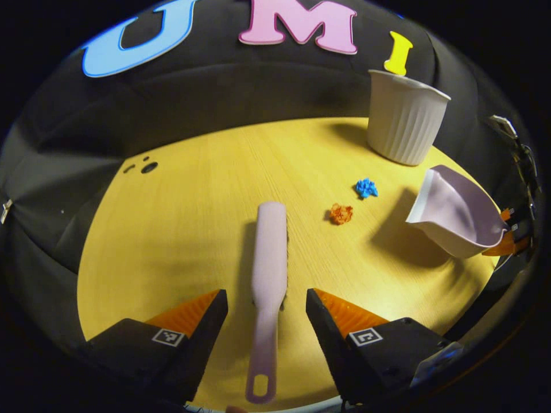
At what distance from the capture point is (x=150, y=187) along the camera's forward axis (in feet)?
1.141

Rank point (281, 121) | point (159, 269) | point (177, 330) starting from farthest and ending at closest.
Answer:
point (281, 121), point (159, 269), point (177, 330)

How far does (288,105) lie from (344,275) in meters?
0.543

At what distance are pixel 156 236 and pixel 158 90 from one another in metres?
0.398

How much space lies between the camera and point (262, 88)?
0.409 m

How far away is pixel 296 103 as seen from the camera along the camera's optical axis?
19.55 inches

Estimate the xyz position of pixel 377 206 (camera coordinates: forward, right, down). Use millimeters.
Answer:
(306, 190, -2)

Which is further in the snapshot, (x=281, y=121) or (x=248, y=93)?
(x=281, y=121)

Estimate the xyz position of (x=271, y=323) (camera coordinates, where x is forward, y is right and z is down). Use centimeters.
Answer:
(12.7, -0.1, 11.3)

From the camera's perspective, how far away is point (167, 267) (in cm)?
22.4

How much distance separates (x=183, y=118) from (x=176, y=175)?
20.2 centimetres

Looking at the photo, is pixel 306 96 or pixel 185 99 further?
pixel 306 96

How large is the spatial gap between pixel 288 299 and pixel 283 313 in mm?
22

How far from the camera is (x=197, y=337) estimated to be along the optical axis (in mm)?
64

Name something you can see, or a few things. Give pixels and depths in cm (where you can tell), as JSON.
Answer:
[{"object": "garbage bin", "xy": [405, 118]}, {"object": "desktop", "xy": [170, 229], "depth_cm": 27.1}, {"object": "small broom", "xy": [268, 269], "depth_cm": 16.7}]

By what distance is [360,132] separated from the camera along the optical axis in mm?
527

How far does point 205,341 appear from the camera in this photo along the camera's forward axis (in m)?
0.072

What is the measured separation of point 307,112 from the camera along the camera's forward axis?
0.547 m
